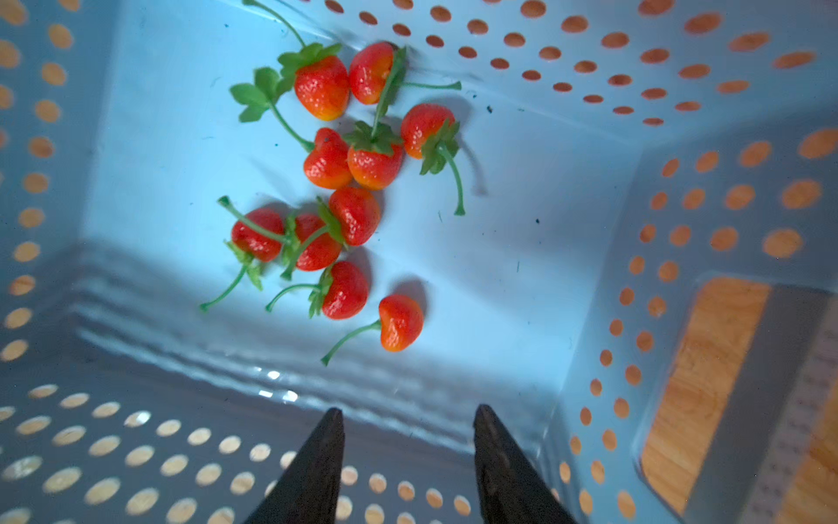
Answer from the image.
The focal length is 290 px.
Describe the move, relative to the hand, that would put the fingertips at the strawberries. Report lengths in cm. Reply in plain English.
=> 2.7 centimeters left, 4.2 centimeters up and 7.1 centimeters forward in the hand's frame.
